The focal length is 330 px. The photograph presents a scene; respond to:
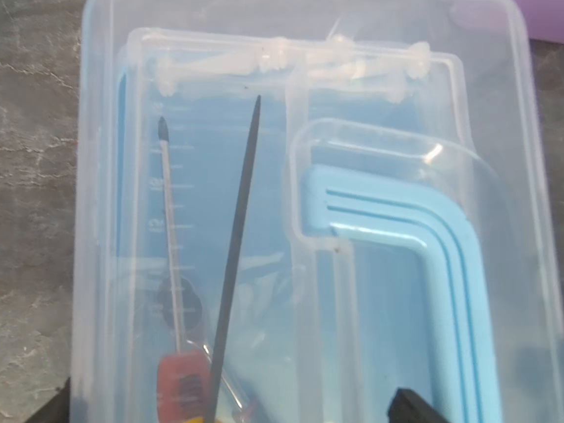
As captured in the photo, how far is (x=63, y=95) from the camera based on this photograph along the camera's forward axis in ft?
0.641

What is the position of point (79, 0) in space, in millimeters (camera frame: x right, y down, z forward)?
(-137, -134, 207)

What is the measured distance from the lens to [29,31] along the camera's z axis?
0.642 ft

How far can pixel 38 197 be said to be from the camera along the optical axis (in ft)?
0.600

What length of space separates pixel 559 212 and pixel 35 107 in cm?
36.5

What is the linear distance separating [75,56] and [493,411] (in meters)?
0.263

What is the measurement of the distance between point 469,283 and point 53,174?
216 mm

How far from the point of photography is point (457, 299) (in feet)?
0.308

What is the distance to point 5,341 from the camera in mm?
167

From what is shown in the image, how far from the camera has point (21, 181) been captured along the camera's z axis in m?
0.182

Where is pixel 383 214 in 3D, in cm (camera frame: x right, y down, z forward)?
(2.7, 0.1, 9.8)

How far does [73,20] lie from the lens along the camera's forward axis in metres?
0.204

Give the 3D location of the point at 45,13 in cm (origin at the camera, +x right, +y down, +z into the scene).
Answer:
(-15.8, -12.5, 20.0)

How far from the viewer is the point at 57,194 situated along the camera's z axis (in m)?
0.186

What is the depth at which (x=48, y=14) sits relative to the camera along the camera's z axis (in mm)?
200

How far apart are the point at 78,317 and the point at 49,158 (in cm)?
9.6
